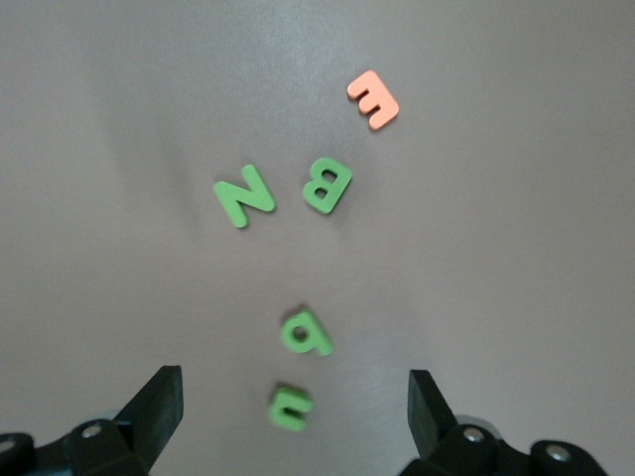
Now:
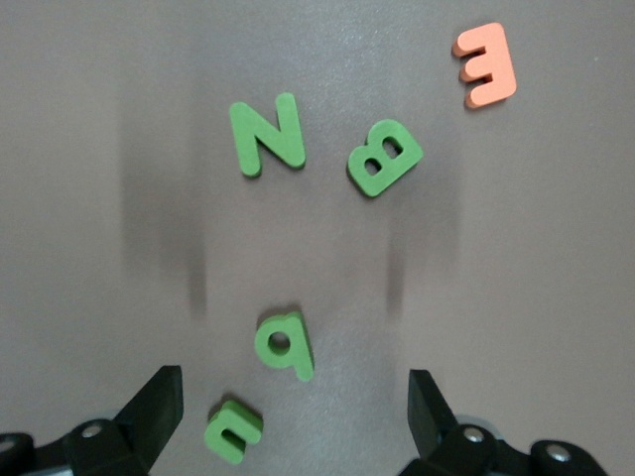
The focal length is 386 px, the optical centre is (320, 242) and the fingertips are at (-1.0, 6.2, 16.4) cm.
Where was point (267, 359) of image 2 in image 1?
[294, 347]
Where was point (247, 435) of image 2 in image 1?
[300, 407]
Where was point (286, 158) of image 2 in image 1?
[261, 207]
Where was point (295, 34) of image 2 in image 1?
[240, 124]
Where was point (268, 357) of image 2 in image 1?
[295, 346]
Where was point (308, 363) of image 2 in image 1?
[326, 343]
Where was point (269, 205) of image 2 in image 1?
[261, 242]
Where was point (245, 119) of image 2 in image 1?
[226, 191]
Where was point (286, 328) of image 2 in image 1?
[302, 322]
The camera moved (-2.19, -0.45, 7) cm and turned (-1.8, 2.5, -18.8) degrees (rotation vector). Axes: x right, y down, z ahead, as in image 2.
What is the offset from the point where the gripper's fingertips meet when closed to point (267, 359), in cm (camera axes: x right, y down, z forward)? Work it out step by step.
In image 1: (294, 347)
Lens distortion: small
Corrected for the turn = (294, 347) rotated by (1.8, -2.5, 18.8) degrees = (247, 318)
Shift in y = 318 - 359 = -41 px
Pixels from centre = 318 - 242 = 76 px
Depth = (focal length * move down - pixels from centre * move ahead) / shift = (386 * (-0.45) - 76 * 7) / (-41) = (-173.7 - 532) / (-41) = -705.7 / (-41) = 17.2 cm
Right of the camera = (x - centre x) * depth / focal length = (267 - 320) * 17.2 / 386 = -2.4 cm
Down from the camera = (y - centre y) * depth / focal length = (359 - 242) * 17.2 / 386 = 5.2 cm
From the fingertips = (right, down, depth) - fingertips = (-2.4, 5.2, 17.2) - (-1.0, 6.2, 16.4) = (-1.4, -1.0, 0.8) cm
Between the fingers? maybe
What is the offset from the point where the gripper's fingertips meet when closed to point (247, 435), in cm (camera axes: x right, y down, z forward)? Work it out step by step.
In image 1: (300, 407)
Lens distortion: small
Corrected for the turn = (300, 407) rotated by (1.8, -2.5, 18.8) degrees = (234, 376)
Shift in y = 376 - 435 = -59 px
Pixels from centre = 376 - 242 = 134 px
Depth = (focal length * move down - pixels from centre * move ahead) / shift = (386 * (-0.45) - 134 * 7) / (-59) = (-173.7 - 938) / (-59) = -1111.7 / (-59) = 18.8 cm
Right of the camera = (x - centre x) * depth / focal length = (247 - 320) * 18.8 / 386 = -3.6 cm
Down from the camera = (y - centre y) * depth / focal length = (435 - 242) * 18.8 / 386 = 9.4 cm
From the fingertips = (right, down, depth) - fingertips = (-3.6, 9.4, 18.8) - (-1.0, 6.2, 16.4) = (-2.6, 3.2, 2.4) cm
Between the fingers? no
